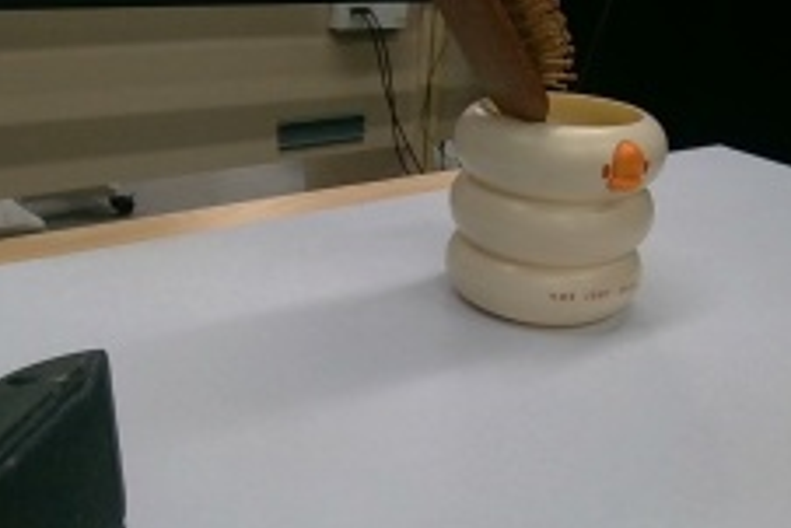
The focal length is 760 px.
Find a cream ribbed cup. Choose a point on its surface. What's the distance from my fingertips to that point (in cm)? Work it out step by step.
Where the fingertips would meet: pixel (458, 382), depth ≈ 11.4 cm
Cream ribbed cup: pixel (547, 197), depth ≈ 34.7 cm
Forward = object depth − fingertip depth = 34.7 − 11.4 = 23.3 cm
Right of the fingertips ≈ 6.1 cm
Down from the fingertips ≈ -6.9 cm
Distance = √(forward² + right² + down²) = √(23.3² + 6.1² + (-6.9)²) = 25.1 cm
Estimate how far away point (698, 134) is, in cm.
160.4
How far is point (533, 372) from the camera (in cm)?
34.3
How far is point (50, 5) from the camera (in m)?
0.997
